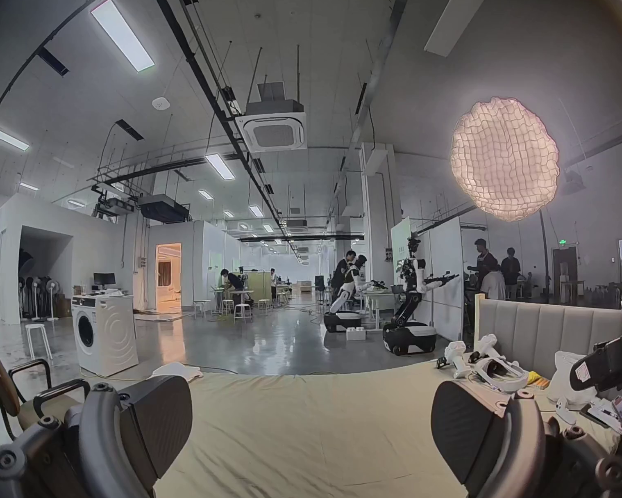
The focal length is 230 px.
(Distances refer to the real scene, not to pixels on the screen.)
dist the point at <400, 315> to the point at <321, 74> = 4.8 m.
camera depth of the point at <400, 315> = 2.8 m.
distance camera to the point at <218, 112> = 3.1 m.
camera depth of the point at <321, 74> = 4.0 m.
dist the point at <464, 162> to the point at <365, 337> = 3.0 m.
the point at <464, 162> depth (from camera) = 1.4 m.
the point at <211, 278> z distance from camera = 6.9 m.
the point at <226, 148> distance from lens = 5.9 m.
